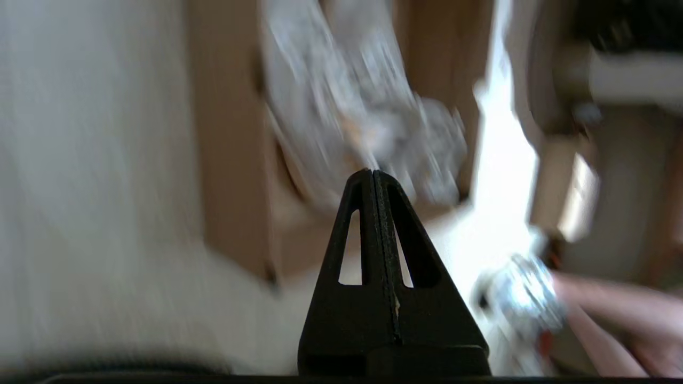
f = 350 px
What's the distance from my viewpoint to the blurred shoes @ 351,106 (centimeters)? ~29.9 cm
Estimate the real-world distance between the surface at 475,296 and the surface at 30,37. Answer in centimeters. ~84.6 cm
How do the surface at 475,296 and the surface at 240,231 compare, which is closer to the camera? the surface at 240,231
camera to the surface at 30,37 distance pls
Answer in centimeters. ~20.4 cm
